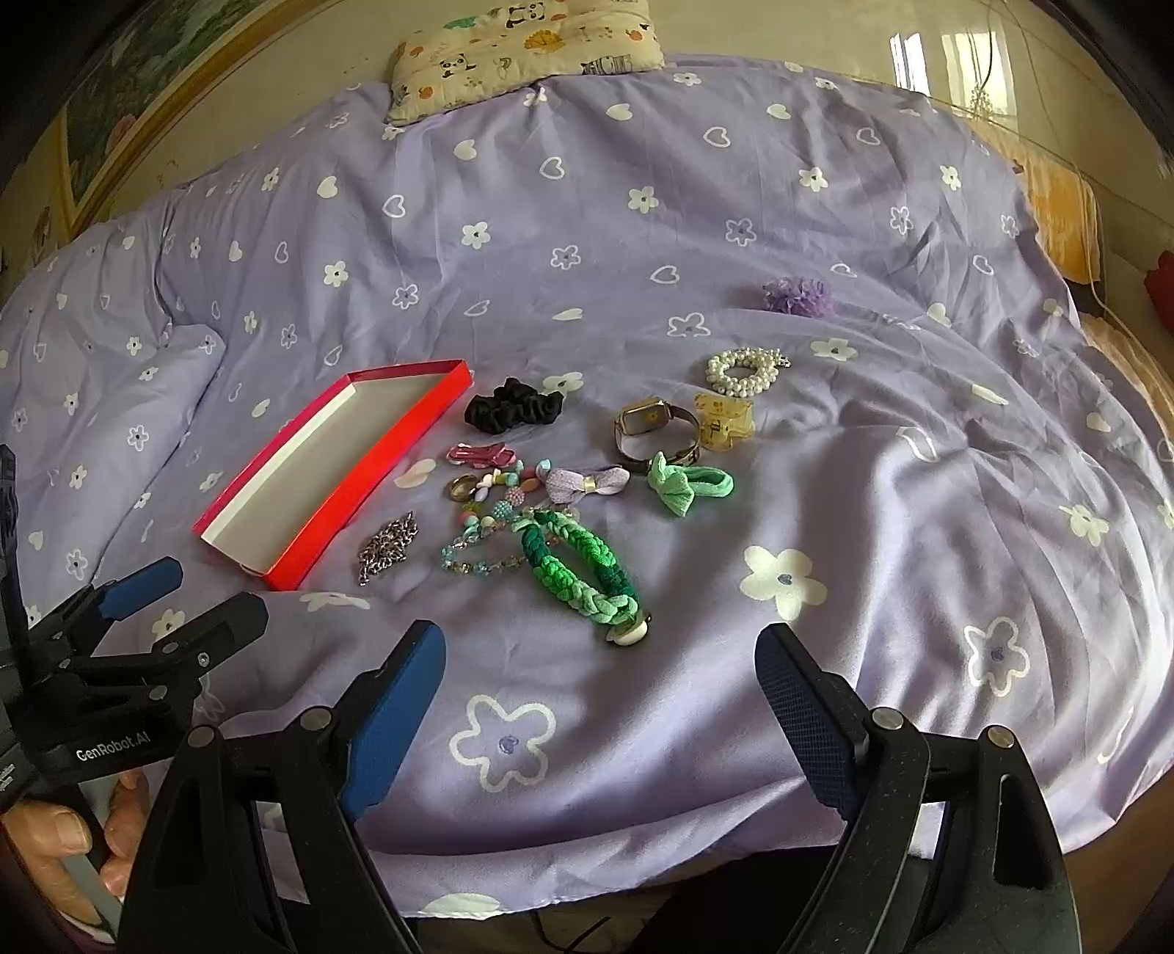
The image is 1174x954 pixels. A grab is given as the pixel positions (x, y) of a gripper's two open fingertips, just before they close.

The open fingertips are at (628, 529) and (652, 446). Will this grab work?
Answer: No

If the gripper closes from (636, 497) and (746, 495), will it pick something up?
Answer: No

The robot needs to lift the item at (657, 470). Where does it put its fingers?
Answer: [[671, 518], [688, 458]]

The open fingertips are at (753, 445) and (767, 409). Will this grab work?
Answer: No

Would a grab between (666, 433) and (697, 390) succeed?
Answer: No

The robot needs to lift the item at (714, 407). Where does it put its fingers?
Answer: [[674, 423], [772, 412]]

